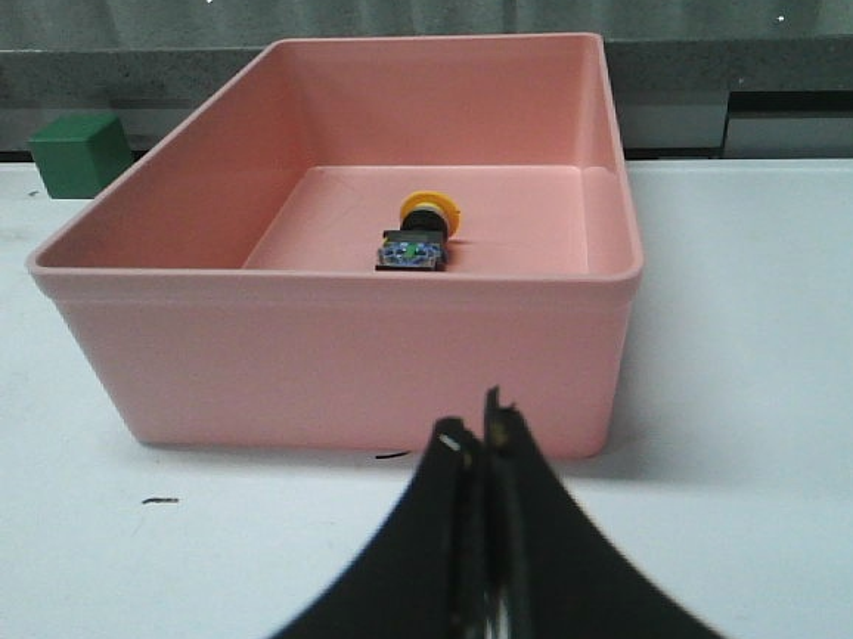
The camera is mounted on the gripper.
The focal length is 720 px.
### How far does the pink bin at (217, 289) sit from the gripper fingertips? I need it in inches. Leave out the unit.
7.5

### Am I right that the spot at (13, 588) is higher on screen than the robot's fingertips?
no

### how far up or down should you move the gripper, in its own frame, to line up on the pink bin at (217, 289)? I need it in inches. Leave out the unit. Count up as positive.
-1.3

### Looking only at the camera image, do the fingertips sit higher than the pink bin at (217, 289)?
no

